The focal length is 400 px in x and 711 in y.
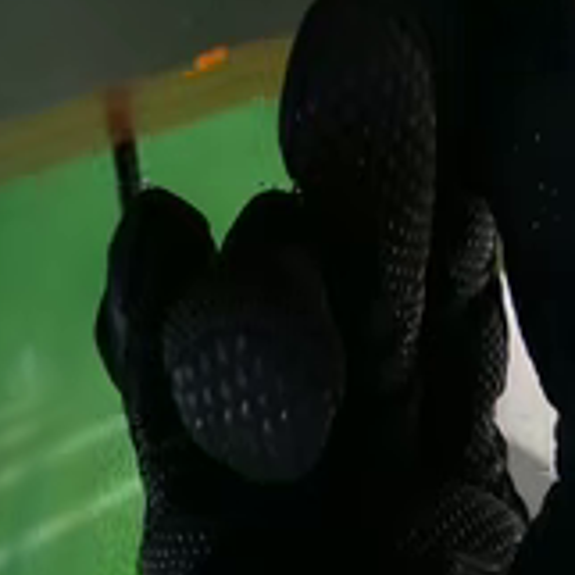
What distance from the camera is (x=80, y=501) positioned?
122.8 centimetres

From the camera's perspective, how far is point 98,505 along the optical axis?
4.071 ft

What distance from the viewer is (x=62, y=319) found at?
1192 millimetres

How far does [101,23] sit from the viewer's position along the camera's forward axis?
20.5 centimetres

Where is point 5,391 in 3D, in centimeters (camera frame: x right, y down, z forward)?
(-75.3, 15.3, 116.5)

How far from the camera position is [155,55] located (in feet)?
0.818

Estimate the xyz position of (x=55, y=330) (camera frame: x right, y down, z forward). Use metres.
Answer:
(-0.642, 0.064, 1.189)

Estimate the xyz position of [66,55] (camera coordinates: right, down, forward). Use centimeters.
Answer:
(-11.7, -7.0, 22.0)

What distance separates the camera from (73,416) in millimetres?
1213

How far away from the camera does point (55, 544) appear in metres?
1.214

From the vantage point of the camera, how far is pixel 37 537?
3.940ft

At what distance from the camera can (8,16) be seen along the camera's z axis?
18.0 cm
